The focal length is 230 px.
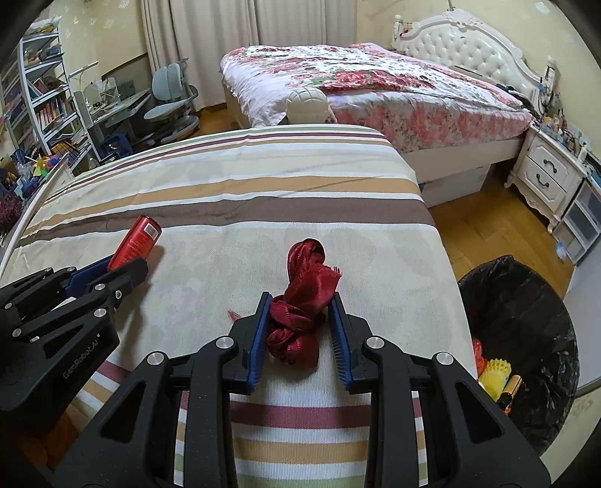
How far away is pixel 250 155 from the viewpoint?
0.796 ft

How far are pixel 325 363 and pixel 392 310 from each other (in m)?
0.049

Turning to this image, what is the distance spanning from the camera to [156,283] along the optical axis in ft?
0.461

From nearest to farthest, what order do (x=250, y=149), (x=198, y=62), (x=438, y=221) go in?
(x=250, y=149), (x=438, y=221), (x=198, y=62)

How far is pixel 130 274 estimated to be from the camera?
0.386ft

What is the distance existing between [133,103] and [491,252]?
105.73 inches

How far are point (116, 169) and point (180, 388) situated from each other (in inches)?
15.51

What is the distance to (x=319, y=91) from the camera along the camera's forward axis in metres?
0.399

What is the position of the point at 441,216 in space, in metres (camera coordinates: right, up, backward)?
(0.710, 0.133, -1.021)

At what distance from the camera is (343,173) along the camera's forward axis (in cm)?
21.0

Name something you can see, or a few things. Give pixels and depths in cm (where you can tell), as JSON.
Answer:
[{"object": "black-lined trash bin", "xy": [522, 312]}, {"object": "crumpled red cloth", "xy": [301, 304], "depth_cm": 10.2}]

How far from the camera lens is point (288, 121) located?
1.511 feet

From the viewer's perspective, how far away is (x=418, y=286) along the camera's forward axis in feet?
0.432

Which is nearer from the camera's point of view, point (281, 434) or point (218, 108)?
point (281, 434)

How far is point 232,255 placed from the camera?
0.154m

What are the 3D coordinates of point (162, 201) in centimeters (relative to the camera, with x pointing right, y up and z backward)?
(-14.1, 4.2, -20.3)

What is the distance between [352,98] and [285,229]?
0.481 metres
